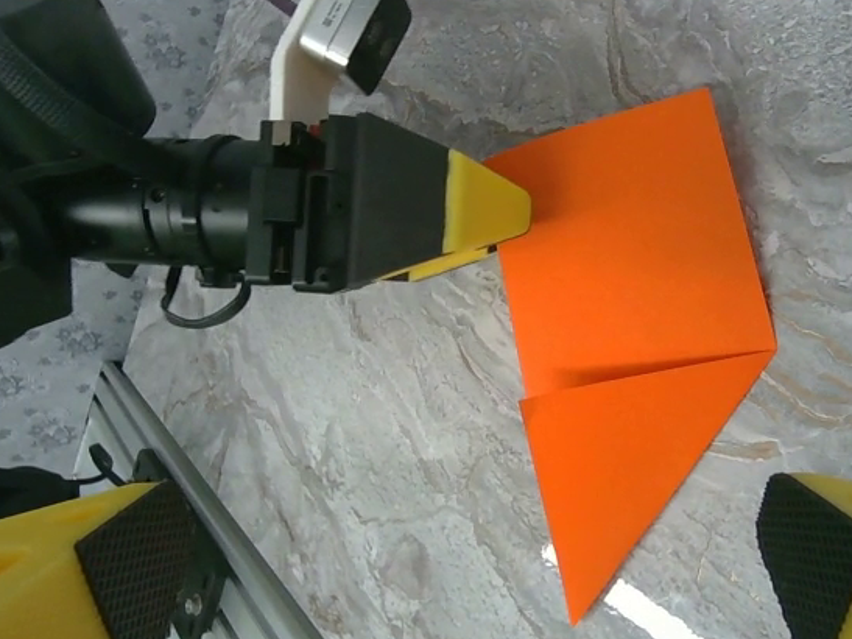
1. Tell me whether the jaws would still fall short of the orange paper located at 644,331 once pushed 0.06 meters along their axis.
Yes
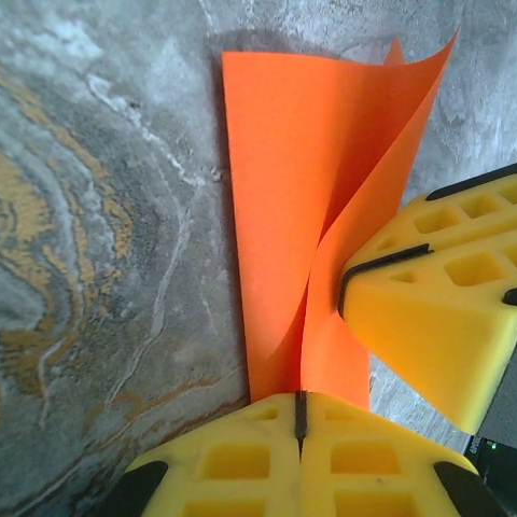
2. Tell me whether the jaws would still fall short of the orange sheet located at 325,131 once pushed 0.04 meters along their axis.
No
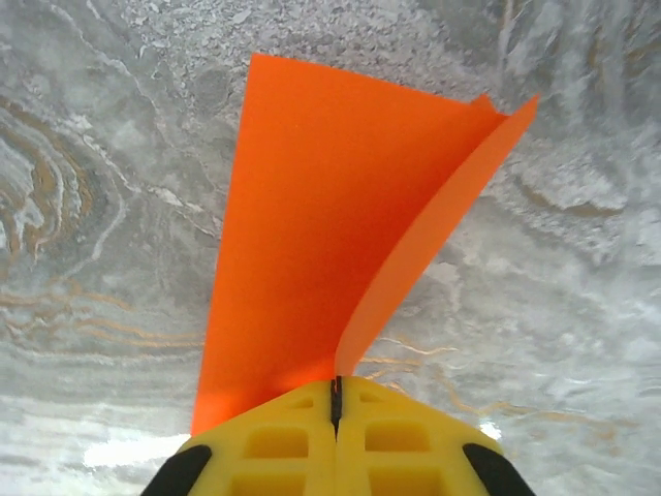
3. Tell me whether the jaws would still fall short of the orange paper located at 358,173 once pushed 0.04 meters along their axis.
Yes
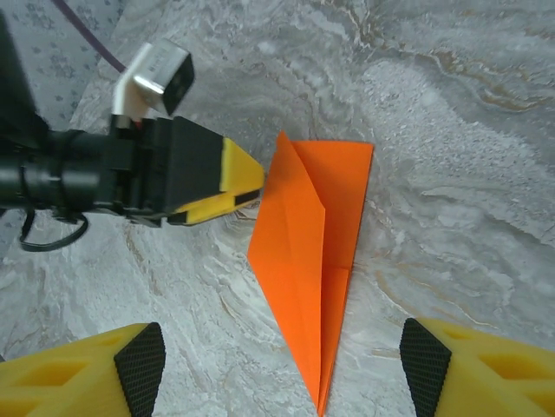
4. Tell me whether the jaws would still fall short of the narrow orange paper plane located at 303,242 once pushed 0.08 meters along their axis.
Yes
